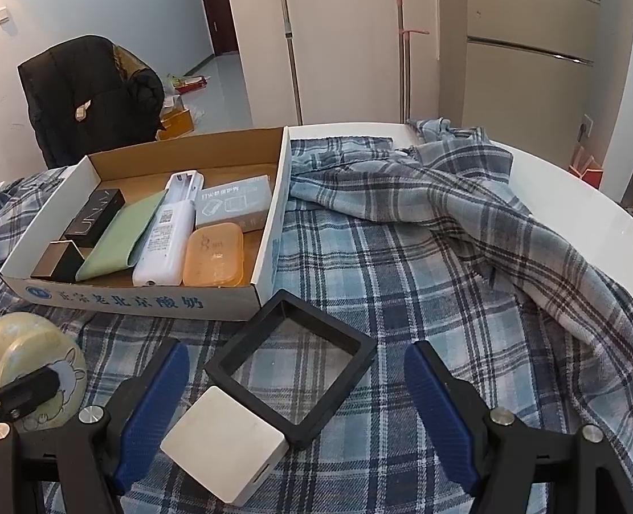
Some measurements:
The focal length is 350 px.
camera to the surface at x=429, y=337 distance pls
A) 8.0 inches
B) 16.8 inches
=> A)
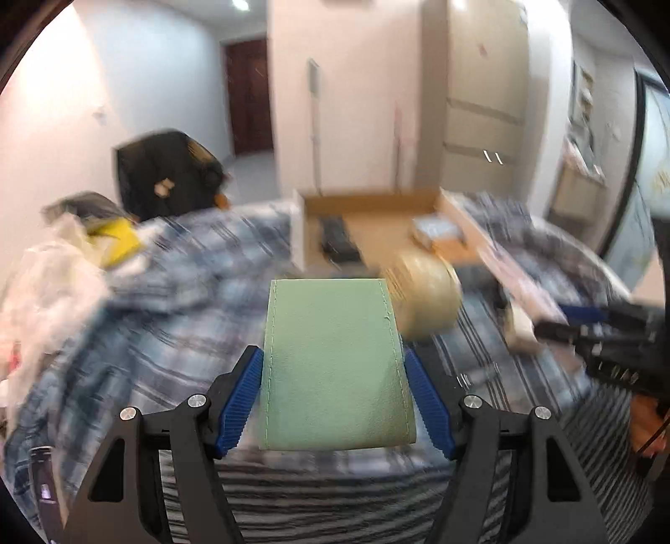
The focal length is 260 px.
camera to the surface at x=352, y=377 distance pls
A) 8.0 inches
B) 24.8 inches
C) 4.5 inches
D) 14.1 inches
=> C)
